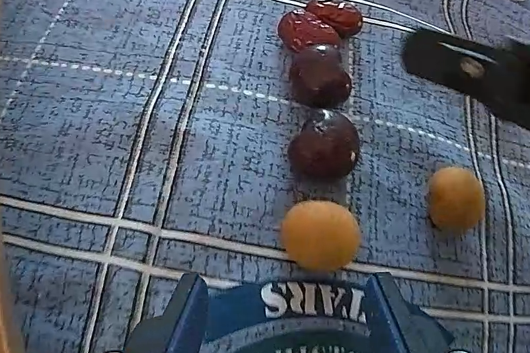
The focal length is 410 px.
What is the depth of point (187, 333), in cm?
9.3
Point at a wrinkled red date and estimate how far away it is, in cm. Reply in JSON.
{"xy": [299, 29], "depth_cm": 18.3}
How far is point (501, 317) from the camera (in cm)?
15.6
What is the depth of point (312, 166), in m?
0.154
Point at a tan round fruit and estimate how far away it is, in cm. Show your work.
Position in the image: (318, 232)
Edge pixels: (281, 235), (360, 235)
Span in the image = 360 - 281 = 79 px
Physical span ~ 2.8 cm
Depth = focal length * physical span / span in the image = 410 * 2.8 / 79 = 14.5 cm
